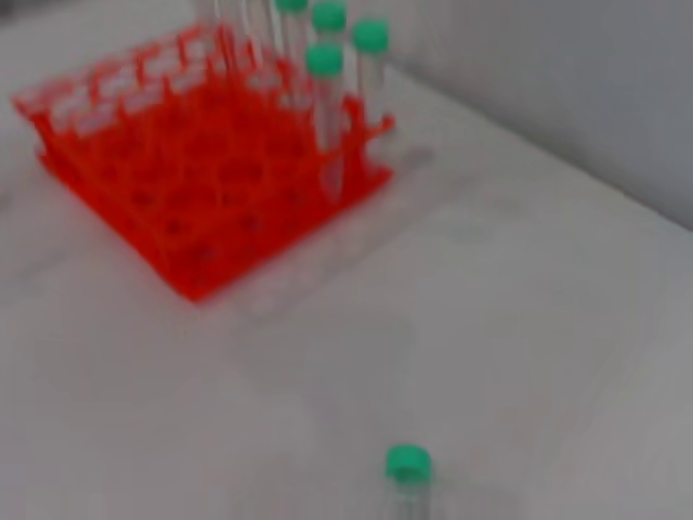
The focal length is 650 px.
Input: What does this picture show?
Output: It shows a blurry view of capped tubes and a holder with many openings on a light surface.
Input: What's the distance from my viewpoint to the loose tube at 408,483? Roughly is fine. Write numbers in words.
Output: three hundred twenty-two millimetres
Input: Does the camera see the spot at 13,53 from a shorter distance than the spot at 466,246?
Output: no
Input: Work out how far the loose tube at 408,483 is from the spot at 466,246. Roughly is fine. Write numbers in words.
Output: one hundred sixty-nine millimetres
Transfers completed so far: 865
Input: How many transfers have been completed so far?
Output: 865 transfers
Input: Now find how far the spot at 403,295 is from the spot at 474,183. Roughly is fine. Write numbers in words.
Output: one hundred twenty-two millimetres
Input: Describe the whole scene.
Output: A red rack sits on a pale, greyish surface, with several clear tubes with green caps standing in its far corner. Another green-capped tube is partly visible on its own at the bottom of the picture. The image is rather blurry, and a plain grey wall or panel rises at the upper right.
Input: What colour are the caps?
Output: Green
